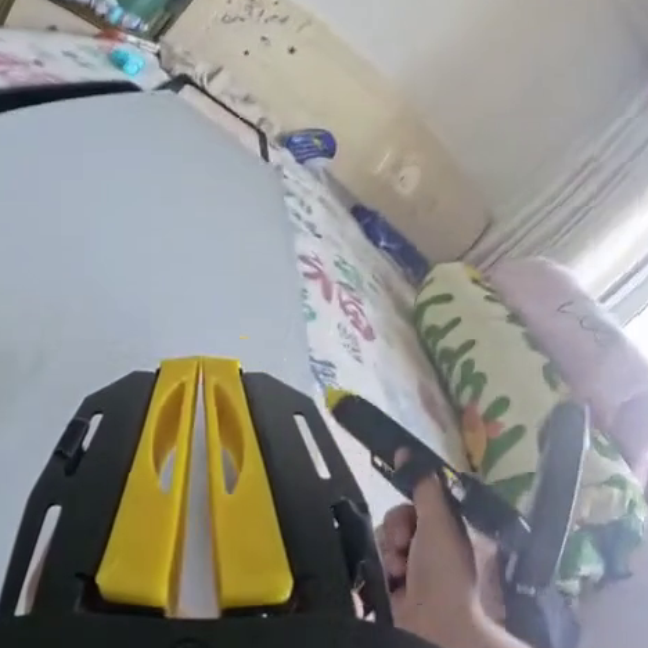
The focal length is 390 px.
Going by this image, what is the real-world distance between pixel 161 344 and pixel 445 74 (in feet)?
8.763

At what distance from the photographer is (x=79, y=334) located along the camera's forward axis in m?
0.240

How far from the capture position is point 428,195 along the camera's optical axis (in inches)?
102.54

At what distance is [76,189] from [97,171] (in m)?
0.080

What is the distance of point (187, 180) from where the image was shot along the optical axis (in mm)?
651

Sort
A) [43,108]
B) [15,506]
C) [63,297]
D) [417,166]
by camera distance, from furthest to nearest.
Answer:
[417,166], [43,108], [63,297], [15,506]

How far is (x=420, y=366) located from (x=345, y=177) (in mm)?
1663

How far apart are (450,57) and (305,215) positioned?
1.854 m

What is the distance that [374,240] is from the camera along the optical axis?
6.994 feet

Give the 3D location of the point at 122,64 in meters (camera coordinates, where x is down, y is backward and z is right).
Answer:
(-0.845, -0.957, -0.564)

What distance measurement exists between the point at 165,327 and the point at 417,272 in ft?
7.245

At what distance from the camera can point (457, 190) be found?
2.621m

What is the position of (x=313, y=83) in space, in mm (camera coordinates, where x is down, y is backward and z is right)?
(-1444, -2147, 25)

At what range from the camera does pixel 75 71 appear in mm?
685

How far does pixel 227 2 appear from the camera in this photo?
180.1cm

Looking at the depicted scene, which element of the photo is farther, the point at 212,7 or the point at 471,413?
the point at 212,7

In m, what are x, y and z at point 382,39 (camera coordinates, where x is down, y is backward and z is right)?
(-1.709, -2.071, 0.481)

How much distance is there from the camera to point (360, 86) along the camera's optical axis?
7.232 ft

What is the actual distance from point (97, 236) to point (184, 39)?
2.206 metres

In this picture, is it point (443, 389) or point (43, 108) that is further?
point (443, 389)

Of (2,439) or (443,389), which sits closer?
(2,439)

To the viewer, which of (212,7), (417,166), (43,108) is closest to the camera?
(43,108)

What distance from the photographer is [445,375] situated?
1.251 metres
